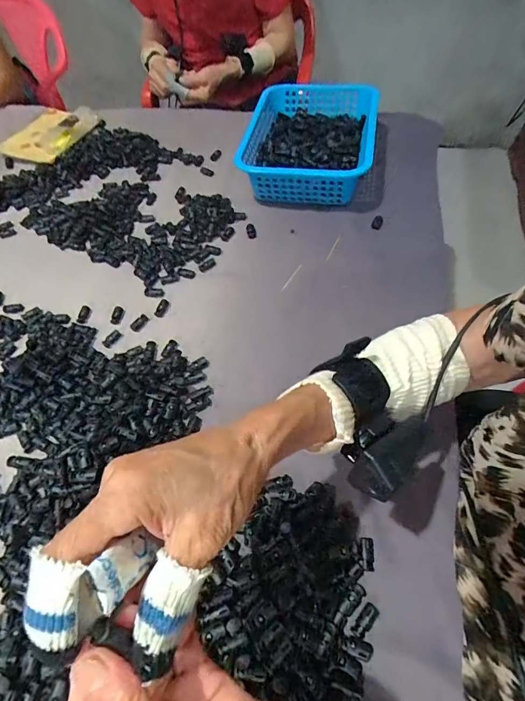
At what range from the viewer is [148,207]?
2.269 ft

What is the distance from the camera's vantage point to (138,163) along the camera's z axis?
0.776 m

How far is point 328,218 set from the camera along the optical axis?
2.132 ft

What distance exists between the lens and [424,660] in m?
0.316

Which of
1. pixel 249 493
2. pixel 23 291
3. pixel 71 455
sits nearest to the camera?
pixel 249 493

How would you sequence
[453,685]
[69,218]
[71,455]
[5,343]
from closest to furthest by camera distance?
[453,685], [71,455], [5,343], [69,218]

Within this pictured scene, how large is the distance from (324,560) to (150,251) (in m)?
0.503

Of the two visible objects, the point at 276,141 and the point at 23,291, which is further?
the point at 276,141

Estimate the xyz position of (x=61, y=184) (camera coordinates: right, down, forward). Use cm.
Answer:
(-40.1, -33.0, 75.7)

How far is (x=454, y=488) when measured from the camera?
383 mm

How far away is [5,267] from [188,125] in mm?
546

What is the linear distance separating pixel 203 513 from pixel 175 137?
98.2 cm

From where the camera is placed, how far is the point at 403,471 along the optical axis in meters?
0.397

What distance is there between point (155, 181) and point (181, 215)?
0.436ft

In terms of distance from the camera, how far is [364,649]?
323 mm

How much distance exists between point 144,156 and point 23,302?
39.6cm

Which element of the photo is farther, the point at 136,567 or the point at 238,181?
the point at 238,181

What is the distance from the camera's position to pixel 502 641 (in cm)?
29.1

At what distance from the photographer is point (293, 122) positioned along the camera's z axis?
76.2 centimetres

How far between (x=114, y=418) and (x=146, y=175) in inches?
21.49

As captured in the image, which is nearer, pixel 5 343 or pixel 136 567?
pixel 136 567

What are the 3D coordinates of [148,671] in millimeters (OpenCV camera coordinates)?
(-47, 131, 155)

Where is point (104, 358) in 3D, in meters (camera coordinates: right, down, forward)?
(-0.214, 0.011, 0.511)
